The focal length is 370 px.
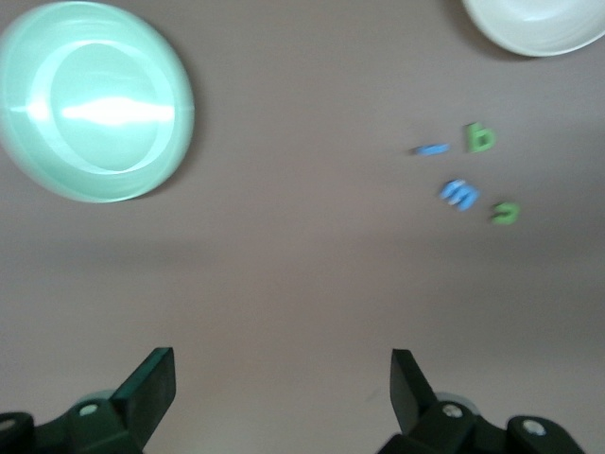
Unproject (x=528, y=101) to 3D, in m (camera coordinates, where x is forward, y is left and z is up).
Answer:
(0.419, -0.258, 0.149)

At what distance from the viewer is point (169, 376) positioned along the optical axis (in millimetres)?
147

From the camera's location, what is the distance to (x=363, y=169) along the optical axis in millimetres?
431

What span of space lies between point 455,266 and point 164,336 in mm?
385

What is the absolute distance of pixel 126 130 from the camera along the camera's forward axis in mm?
406

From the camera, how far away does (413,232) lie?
1.483ft

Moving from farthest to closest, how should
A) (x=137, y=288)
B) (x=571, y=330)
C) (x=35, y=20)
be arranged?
(x=571, y=330)
(x=137, y=288)
(x=35, y=20)

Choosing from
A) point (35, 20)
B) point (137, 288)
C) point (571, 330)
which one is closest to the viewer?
point (35, 20)

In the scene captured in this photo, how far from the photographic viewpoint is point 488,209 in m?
0.45

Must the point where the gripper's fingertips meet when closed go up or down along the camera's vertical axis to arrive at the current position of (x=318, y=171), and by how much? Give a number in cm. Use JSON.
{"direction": "up", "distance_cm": 13.2}

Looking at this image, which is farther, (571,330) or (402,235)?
(571,330)

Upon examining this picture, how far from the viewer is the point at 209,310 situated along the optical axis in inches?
18.46

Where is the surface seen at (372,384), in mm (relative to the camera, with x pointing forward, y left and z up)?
(504, -93, -212)

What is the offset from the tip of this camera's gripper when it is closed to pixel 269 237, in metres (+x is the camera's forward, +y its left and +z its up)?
(0.284, 0.033, 0.054)

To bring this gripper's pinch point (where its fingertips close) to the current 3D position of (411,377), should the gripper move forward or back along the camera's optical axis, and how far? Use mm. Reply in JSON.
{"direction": "back", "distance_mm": 40}

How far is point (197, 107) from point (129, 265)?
0.687 ft

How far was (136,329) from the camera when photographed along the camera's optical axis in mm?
472

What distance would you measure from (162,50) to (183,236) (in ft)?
0.67

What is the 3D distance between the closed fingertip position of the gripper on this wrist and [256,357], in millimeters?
345

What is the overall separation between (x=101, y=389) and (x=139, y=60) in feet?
1.39

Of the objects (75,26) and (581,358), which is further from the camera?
(581,358)

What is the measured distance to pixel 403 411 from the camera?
5.12 inches

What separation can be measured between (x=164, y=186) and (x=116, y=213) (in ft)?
0.22

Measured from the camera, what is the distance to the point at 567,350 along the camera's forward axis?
1.642 ft

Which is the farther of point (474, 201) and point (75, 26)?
point (474, 201)

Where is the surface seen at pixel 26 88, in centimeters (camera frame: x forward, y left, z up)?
(38.7, 29.6, 15.2)

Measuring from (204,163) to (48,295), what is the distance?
10.38 inches
